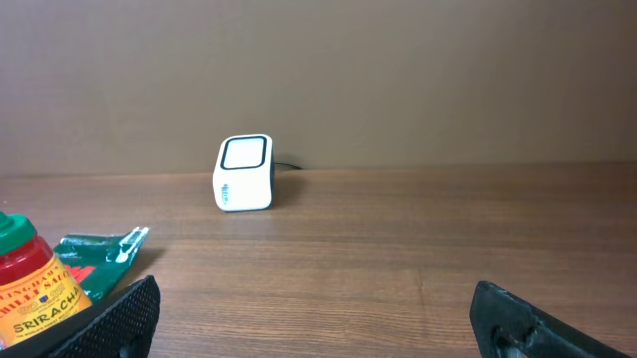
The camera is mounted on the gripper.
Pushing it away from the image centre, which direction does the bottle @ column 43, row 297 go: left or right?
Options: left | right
left
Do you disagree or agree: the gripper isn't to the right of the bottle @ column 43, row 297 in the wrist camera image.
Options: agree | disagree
disagree
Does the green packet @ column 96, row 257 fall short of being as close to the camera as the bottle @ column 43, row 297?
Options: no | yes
yes
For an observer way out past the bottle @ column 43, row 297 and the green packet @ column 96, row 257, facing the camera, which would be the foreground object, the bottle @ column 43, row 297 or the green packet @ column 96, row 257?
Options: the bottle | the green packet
the green packet
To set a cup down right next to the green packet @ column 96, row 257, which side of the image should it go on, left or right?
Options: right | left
left
